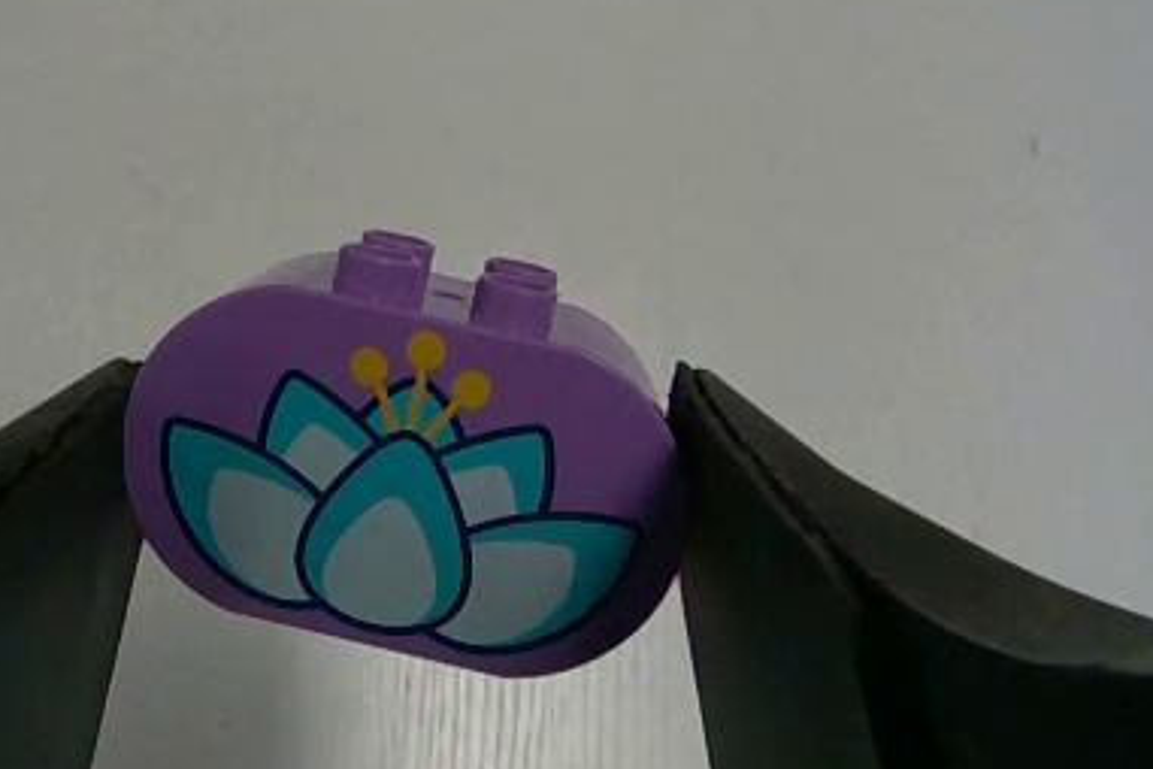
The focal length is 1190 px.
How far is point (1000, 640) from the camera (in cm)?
6.9
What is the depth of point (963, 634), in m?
0.070
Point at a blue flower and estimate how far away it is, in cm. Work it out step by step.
Pixel: (382, 519)
Opposite edges: (164, 447), (635, 547)
Size in pixels = √((635 − 164)² + (547 − 447)²) = 481 px
True size ≈ 5.3 cm
Depth = focal length × true size ÷ size in pixels = 1190 × 5.3 ÷ 481 = 13.1 cm
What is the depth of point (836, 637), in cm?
8.4
